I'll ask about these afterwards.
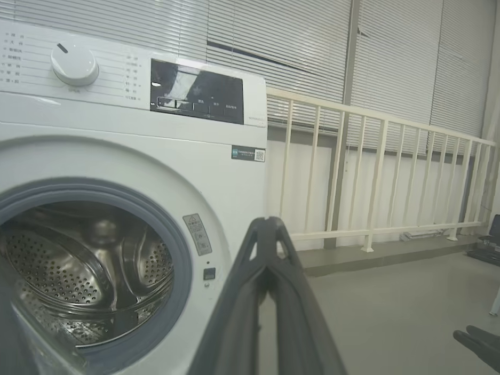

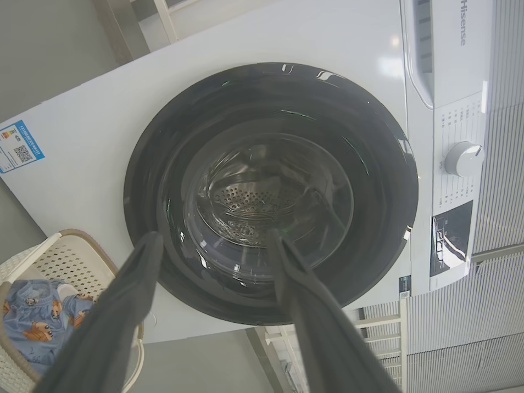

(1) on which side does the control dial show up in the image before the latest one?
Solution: left
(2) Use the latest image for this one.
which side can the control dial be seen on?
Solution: right
